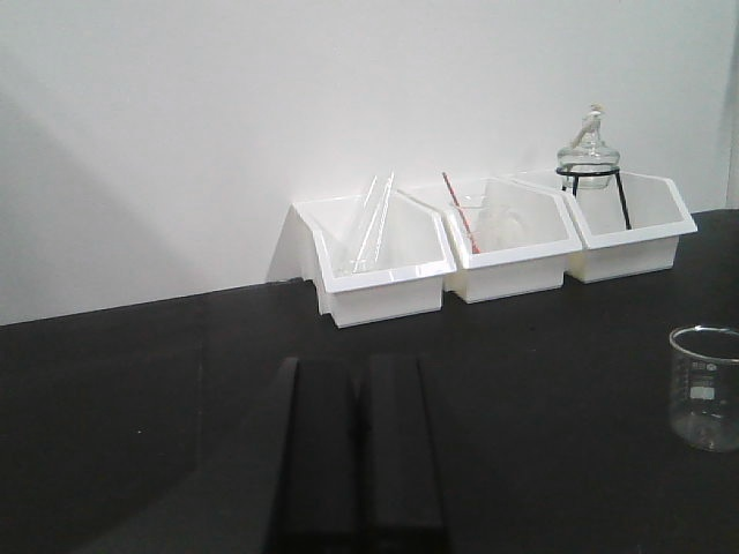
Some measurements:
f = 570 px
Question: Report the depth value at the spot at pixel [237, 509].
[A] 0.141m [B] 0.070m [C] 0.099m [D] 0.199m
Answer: [B]

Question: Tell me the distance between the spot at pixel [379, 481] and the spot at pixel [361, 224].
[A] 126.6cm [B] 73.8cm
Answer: [B]

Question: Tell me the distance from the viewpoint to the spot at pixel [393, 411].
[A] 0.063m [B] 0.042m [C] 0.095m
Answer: [C]

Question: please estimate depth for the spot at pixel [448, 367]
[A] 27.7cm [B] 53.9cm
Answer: [B]

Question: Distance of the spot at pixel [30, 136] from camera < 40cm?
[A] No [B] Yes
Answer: [A]

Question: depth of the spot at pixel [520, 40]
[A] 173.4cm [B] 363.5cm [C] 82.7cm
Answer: [C]

